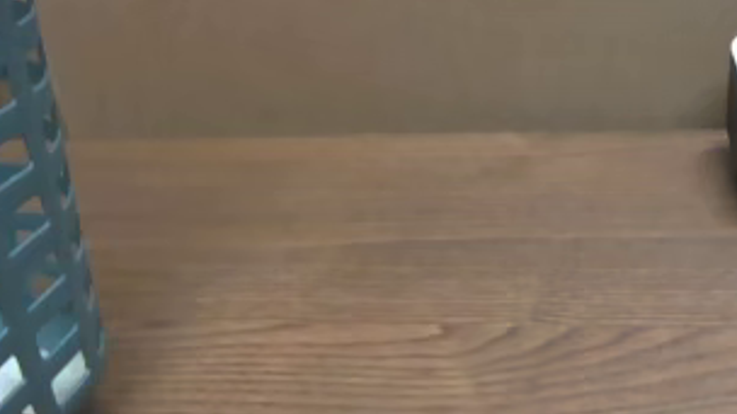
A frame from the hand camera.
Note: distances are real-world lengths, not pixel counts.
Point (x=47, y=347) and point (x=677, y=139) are 44.4 centimeters apart.
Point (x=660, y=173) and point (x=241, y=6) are 35.7 centimeters apart.
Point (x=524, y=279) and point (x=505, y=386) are 9.0 centimeters apart.
